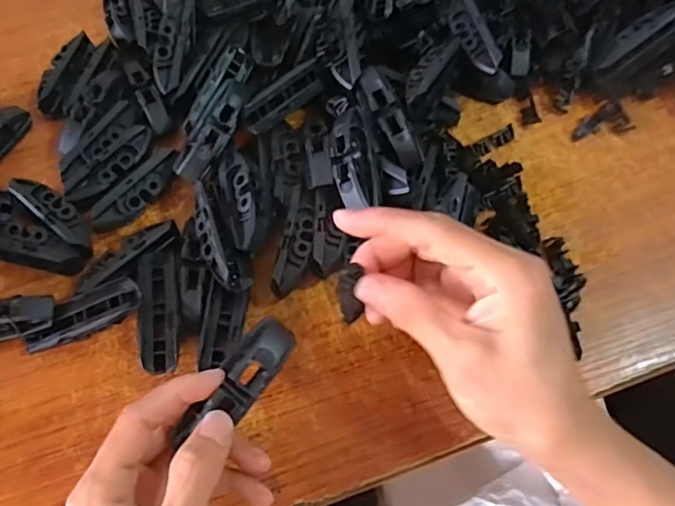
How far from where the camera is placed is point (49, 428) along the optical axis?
29.1 cm

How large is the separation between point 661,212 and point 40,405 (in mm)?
393

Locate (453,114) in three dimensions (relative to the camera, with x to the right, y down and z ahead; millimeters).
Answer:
(74, -93, 393)

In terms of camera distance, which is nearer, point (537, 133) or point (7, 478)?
point (7, 478)

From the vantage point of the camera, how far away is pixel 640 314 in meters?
0.359

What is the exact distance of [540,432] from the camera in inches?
9.41

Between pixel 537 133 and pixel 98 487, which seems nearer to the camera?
pixel 98 487

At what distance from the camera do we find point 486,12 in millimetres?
425

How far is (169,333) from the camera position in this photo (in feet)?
1.000

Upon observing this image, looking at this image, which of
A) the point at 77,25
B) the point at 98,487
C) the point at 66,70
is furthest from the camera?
the point at 77,25

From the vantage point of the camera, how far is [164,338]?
306mm

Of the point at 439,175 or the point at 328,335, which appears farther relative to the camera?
the point at 439,175

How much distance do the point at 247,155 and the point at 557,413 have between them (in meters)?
0.219

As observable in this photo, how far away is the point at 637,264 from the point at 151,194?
0.987 ft

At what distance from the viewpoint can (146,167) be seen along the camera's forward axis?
1.143 feet

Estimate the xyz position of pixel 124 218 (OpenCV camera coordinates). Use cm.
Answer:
(-13.4, -2.2, 33.9)

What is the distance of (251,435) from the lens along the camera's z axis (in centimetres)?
30.2

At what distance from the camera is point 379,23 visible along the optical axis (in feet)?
1.344

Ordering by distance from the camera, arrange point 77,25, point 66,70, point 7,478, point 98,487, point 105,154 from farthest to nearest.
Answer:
point 77,25
point 66,70
point 105,154
point 7,478
point 98,487

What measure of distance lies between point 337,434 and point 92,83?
10.90 inches

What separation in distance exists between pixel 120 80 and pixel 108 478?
274 mm

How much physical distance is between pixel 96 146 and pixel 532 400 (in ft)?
0.950

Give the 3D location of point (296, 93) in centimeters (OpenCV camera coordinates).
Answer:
(-2.9, -10.6, 37.7)
